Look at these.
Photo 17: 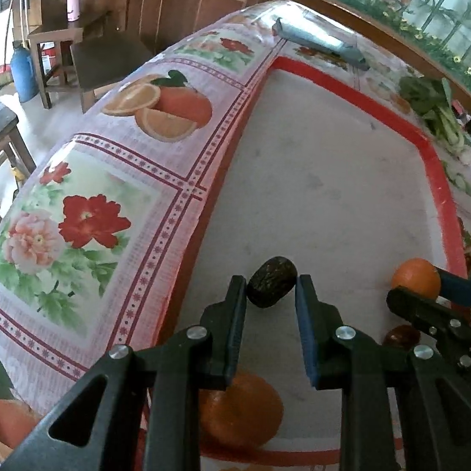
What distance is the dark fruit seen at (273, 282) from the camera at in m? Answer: 0.117
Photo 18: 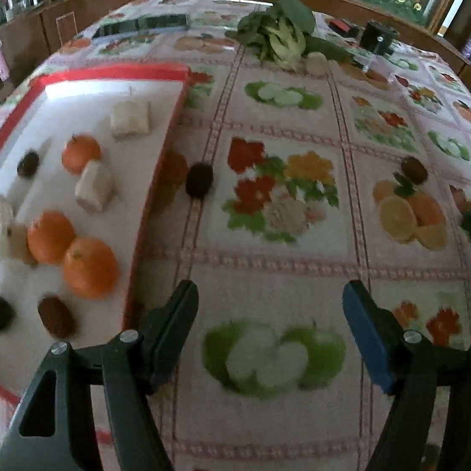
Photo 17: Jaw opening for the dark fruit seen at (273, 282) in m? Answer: 0.018
